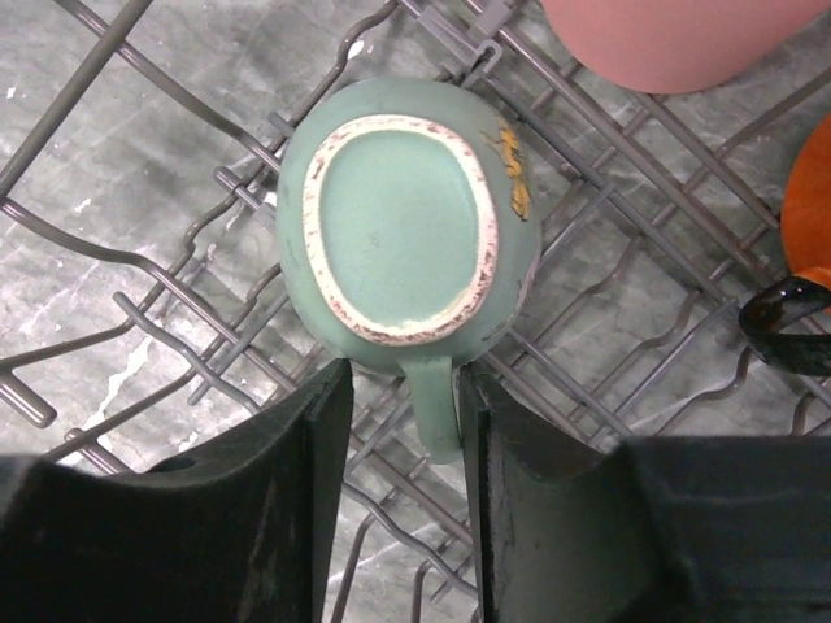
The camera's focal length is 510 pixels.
the mug @ x=408, y=223 width (real): 70 millimetres
